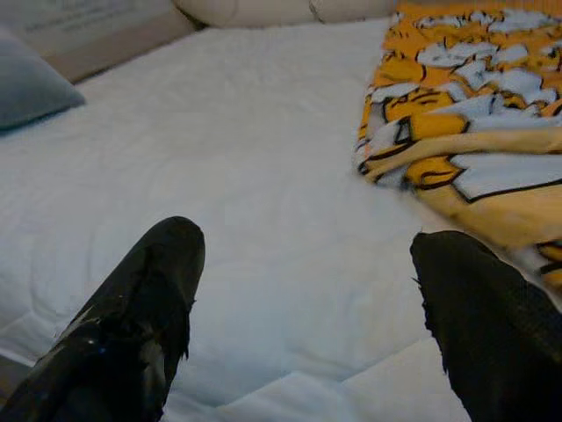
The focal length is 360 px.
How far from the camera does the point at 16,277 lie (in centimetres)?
37.6

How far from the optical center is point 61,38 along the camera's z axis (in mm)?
881

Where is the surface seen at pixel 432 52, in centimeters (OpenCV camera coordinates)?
(31.9, -32.4, 73.6)

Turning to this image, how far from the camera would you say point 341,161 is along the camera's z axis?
0.456 m

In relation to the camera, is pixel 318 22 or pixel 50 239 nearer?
pixel 50 239

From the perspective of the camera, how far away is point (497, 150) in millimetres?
361

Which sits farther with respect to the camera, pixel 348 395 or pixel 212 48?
pixel 212 48

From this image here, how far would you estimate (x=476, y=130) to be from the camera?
0.363 m

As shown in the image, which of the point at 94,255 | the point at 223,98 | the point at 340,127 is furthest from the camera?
the point at 223,98

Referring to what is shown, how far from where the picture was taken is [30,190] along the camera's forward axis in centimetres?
47.0

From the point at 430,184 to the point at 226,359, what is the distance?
0.832ft

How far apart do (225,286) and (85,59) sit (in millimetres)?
885

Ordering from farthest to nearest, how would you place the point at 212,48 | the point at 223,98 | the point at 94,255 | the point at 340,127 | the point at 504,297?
1. the point at 212,48
2. the point at 223,98
3. the point at 340,127
4. the point at 94,255
5. the point at 504,297

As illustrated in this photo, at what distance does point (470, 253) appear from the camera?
81 mm

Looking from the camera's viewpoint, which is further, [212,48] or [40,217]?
[212,48]

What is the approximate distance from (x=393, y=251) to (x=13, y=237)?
0.416 metres

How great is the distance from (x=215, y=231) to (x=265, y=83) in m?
0.431

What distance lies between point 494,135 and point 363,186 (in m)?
0.142

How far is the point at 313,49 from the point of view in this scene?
2.805 ft

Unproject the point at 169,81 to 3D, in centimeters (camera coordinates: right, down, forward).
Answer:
(-23.9, -27.6, 77.5)

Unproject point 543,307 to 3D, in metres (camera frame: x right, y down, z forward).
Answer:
(0.047, 0.018, 0.063)

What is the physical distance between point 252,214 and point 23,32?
813mm

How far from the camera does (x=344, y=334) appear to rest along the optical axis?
0.940ft
